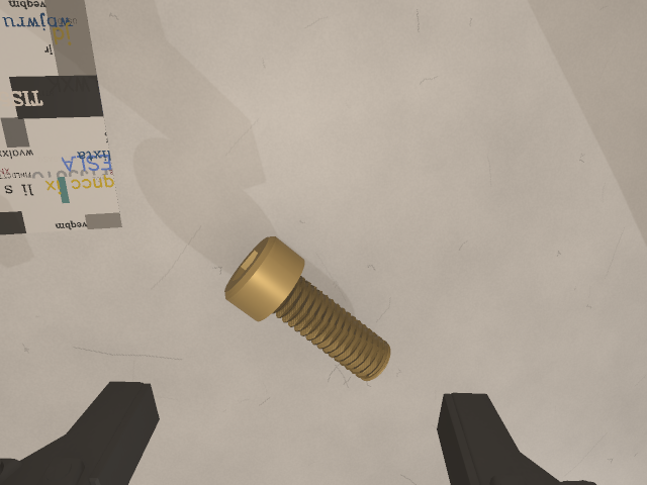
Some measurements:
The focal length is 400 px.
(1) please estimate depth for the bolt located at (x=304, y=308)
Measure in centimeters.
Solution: 12.5 cm
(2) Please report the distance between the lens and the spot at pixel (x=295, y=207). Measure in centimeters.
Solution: 13.5 cm
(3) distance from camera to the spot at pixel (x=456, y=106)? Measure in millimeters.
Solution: 135 mm
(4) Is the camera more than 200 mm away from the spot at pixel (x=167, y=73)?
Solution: no
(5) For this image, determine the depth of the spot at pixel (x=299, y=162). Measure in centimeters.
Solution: 13.2 cm
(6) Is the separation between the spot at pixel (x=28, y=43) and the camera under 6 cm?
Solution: no
